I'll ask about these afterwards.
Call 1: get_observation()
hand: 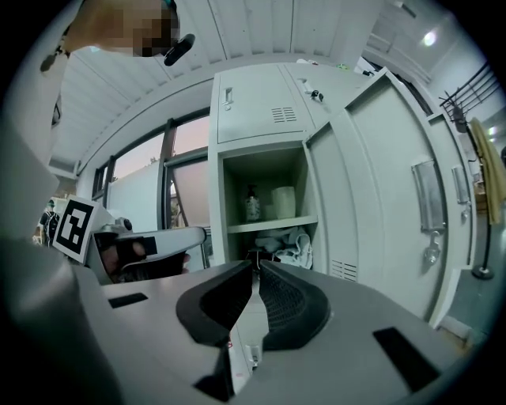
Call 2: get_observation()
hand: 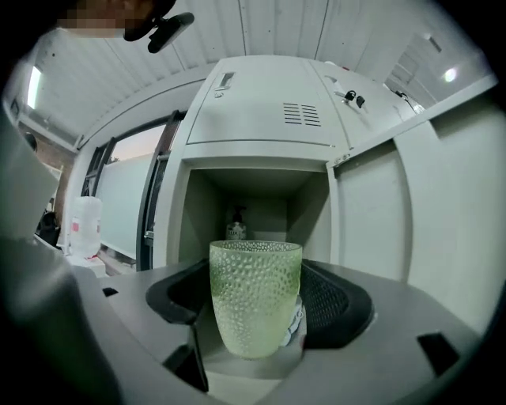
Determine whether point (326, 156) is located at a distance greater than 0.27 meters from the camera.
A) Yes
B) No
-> B
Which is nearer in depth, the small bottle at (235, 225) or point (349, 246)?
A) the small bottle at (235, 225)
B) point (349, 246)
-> B
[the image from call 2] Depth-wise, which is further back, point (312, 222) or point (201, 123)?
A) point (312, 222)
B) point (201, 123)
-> A
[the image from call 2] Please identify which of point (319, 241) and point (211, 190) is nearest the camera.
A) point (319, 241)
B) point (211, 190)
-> A
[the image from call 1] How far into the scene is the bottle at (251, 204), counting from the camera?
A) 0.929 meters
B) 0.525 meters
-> B
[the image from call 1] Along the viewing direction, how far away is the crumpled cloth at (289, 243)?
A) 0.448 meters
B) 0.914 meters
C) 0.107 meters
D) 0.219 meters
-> A
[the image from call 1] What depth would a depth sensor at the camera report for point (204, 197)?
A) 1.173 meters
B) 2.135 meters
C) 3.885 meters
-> A
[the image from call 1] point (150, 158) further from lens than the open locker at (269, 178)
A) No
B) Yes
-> B
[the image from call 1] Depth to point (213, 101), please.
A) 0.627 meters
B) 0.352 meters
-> B
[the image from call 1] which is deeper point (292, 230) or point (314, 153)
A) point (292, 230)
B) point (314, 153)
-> A
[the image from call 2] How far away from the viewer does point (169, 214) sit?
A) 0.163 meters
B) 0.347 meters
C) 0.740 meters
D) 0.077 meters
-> A
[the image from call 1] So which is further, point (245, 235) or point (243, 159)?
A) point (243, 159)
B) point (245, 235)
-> B
